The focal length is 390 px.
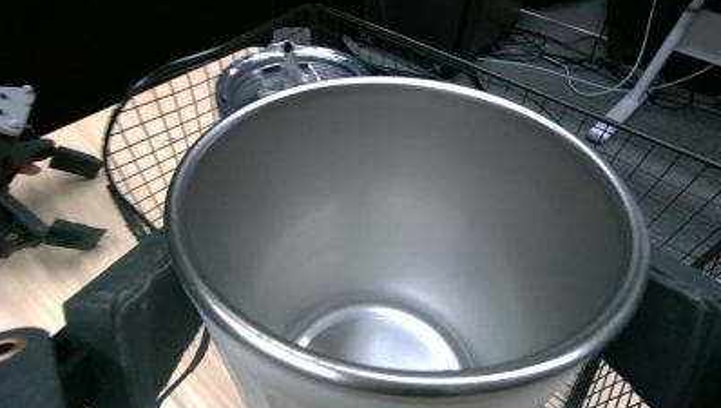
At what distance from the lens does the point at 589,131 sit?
1538 millimetres

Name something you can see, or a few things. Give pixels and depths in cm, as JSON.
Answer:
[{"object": "tumbler", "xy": [403, 227], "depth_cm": 13.1}]

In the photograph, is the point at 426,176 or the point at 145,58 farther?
the point at 145,58

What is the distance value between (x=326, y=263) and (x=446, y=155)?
2.08 inches

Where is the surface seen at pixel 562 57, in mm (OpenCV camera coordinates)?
(994, -723, 1964)

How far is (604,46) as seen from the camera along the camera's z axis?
6.458ft

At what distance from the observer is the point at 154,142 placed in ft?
1.439

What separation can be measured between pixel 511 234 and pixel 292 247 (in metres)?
0.062

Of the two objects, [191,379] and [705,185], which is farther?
[705,185]

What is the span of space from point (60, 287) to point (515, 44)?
7.192 ft

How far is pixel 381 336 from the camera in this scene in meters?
0.131

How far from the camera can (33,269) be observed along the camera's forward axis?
0.323 metres

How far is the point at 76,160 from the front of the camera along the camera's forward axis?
0.376 metres

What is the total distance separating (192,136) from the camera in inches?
17.68

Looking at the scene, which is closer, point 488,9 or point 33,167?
point 33,167

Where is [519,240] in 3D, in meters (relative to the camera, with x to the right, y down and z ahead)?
(0.041, 0.009, 0.103)

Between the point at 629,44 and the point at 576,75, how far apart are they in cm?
23.0

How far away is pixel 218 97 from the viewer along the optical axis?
203 millimetres
